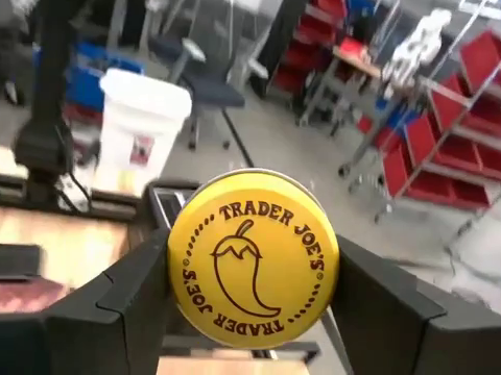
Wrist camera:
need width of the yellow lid approx. 44 mm
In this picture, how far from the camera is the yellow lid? approx. 86 mm
